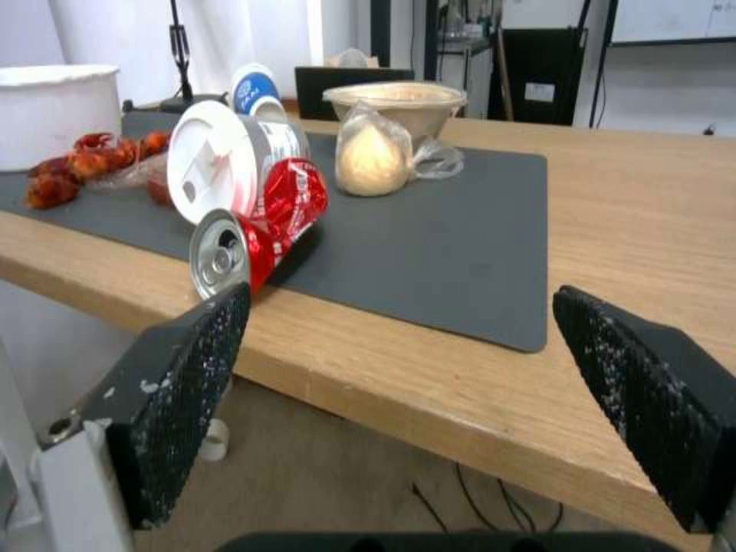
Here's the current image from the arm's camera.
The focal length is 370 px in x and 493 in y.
Between the spot at pixel (576, 223) and the spot at pixel (449, 475), the lens is nearest to the spot at pixel (576, 223).
The spot at pixel (254, 445) and the spot at pixel (543, 353) differ in depth, and the closer of them is the spot at pixel (543, 353).
From where the picture was taken, the spot at pixel (377, 349) is about 21.2 cm away.
